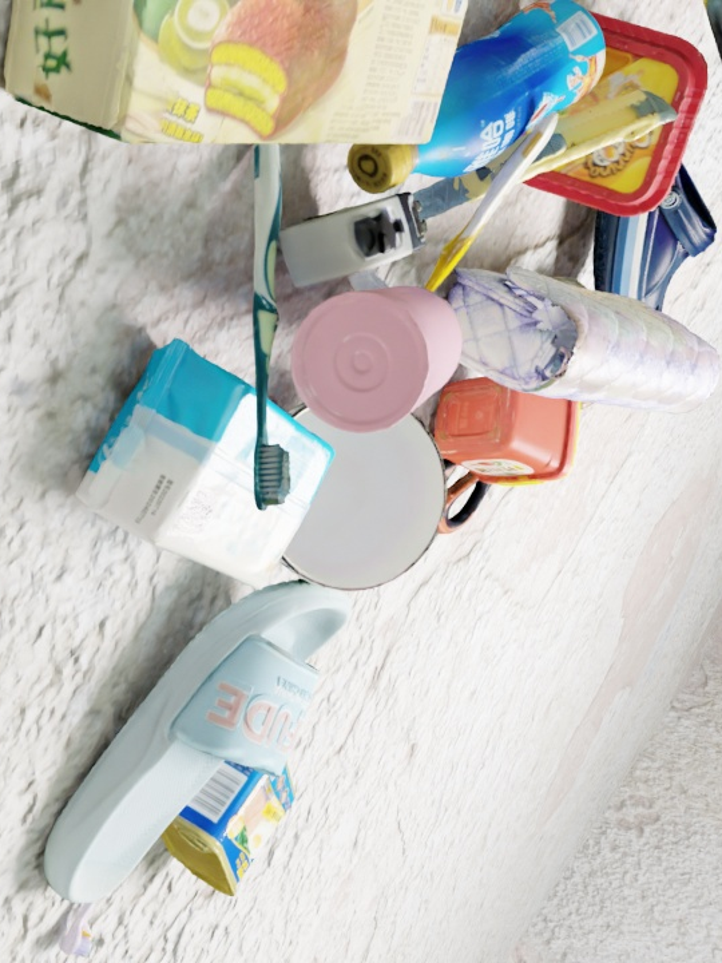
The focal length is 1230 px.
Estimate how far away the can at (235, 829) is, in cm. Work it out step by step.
Edges: (287, 768), (210, 886)
Actual span across the line of sight ≈ 9.7 cm
Span in the image = √((287 − 210)² + (886 − 768)²) = 141 px
Distance = focal length × actual span / span in the image = 1230 × 9.7 / 141 = 84.6 cm
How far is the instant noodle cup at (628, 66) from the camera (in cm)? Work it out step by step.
Edges: (661, 32), (591, 208)
Actual span across the line of sight ≈ 13.0 cm
Span in the image = √((661 − 591)² + (208 − 32)²) = 189 px
Distance = focal length × actual span / span in the image = 1230 × 13.0 / 189 = 84.6 cm
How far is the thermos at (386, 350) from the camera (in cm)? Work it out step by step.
Edges: (289, 355), (461, 355)
Actual span across the line of sight ≈ 9.1 cm
Span in the image = 461 − 289 = 172 px
Distance = focal length × actual span / span in the image = 1230 × 9.1 / 172 = 65.1 cm
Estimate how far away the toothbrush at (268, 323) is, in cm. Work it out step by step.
Edges: (272, 144), (270, 508)
Actual span across the line of sight ≈ 16.9 cm
Span in the image = √((272 − 270)² + (508 − 144)²) = 364 px
Distance = focal length × actual span / span in the image = 1230 × 16.9 / 364 = 57.1 cm
